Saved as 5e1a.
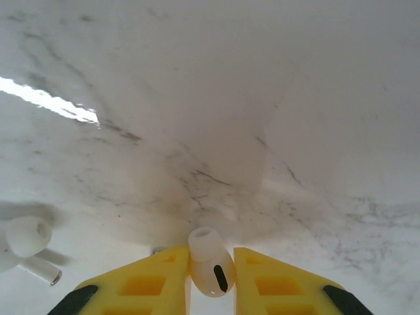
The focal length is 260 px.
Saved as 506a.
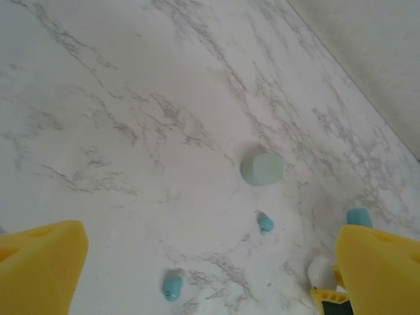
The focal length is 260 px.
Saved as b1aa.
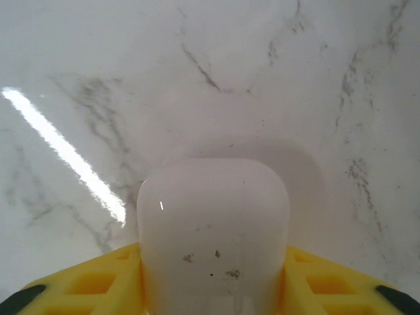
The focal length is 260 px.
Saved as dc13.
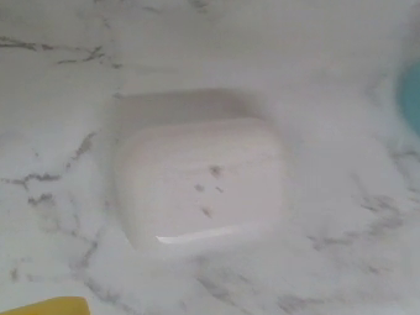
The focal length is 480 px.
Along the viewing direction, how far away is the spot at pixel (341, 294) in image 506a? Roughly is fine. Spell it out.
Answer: thirty-two centimetres
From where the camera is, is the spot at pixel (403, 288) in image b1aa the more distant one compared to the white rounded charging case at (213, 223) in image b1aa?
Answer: yep
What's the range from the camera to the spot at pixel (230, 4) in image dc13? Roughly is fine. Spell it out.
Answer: eighteen centimetres
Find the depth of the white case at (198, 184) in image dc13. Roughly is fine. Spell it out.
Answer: fifteen centimetres
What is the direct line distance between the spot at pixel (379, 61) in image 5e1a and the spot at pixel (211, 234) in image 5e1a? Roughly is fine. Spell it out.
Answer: seven centimetres
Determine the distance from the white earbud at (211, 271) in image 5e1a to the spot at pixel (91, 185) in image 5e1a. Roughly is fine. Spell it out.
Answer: five centimetres
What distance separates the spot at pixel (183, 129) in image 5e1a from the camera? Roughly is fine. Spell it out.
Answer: seven centimetres
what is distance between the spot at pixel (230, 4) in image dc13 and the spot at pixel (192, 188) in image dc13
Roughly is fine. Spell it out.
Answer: seven centimetres
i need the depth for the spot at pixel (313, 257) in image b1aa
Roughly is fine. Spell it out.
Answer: eight centimetres
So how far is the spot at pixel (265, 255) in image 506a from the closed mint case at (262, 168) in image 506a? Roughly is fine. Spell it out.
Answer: eleven centimetres
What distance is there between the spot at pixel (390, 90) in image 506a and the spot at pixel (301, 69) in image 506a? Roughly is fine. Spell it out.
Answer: thirty-two centimetres
